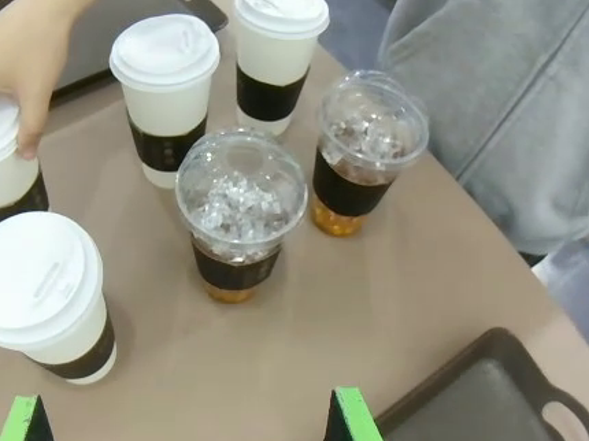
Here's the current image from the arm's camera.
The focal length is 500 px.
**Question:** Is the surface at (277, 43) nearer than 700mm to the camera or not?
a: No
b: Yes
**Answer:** b

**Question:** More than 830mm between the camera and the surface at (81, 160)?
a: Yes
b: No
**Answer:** b

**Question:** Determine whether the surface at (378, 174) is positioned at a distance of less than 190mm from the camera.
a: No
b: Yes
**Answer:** a

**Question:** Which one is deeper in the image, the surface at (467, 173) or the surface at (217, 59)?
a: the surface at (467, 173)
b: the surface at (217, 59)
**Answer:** a

